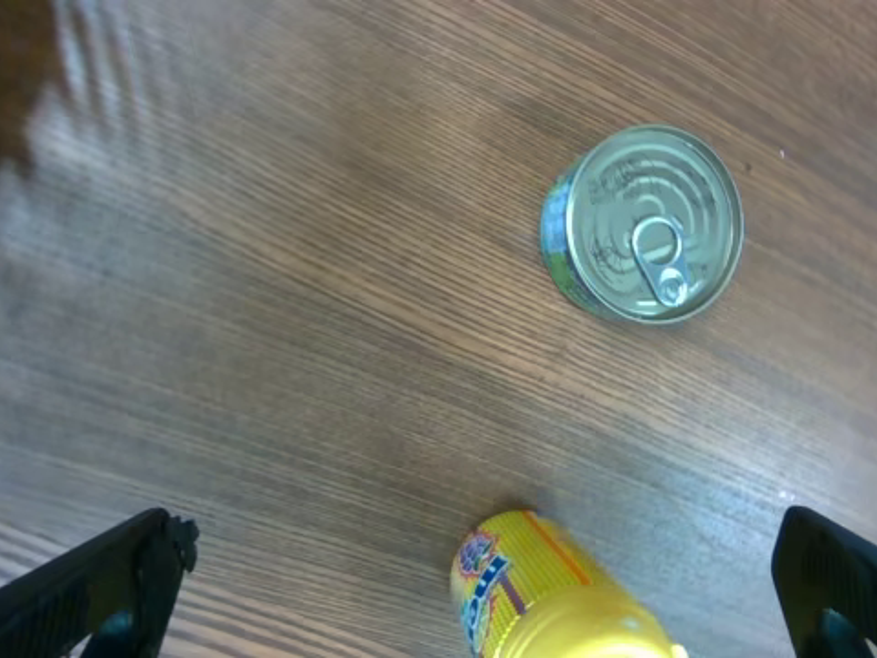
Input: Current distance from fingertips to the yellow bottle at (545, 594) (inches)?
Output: 4.1 in in a straight line.
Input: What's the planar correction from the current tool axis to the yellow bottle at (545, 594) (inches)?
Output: Go 0.8 in to the right and 3.3 in down.
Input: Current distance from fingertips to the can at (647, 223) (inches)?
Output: 6.6 in in a straight line.
